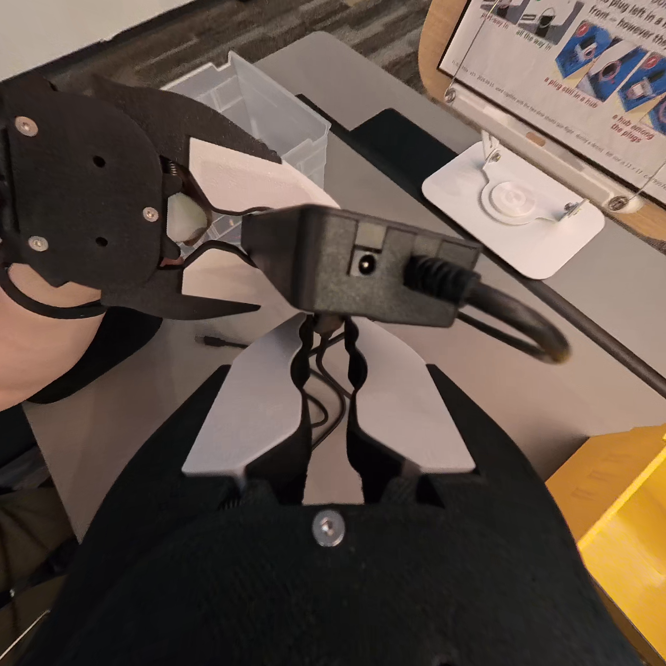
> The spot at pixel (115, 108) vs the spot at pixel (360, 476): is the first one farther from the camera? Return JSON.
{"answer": false}
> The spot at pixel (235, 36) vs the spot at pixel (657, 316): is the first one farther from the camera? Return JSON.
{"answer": true}
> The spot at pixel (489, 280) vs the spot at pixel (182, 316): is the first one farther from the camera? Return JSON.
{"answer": true}
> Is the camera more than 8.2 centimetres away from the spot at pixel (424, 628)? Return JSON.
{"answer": false}
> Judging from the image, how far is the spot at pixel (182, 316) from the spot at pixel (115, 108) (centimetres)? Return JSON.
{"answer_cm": 8.5}
